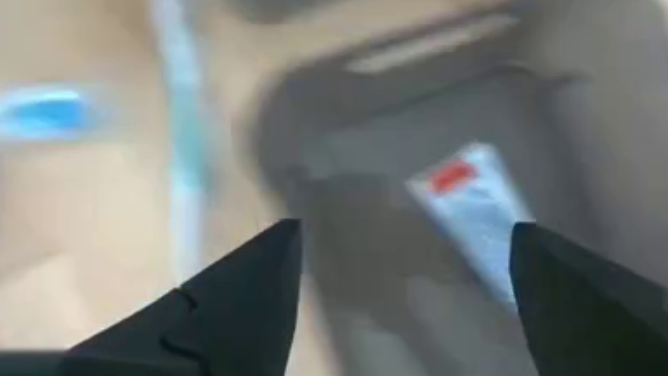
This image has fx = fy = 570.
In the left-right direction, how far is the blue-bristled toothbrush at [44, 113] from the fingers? That's 14.3 centimetres to the left.
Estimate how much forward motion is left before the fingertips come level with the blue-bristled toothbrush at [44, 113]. Estimated 12.6 centimetres.
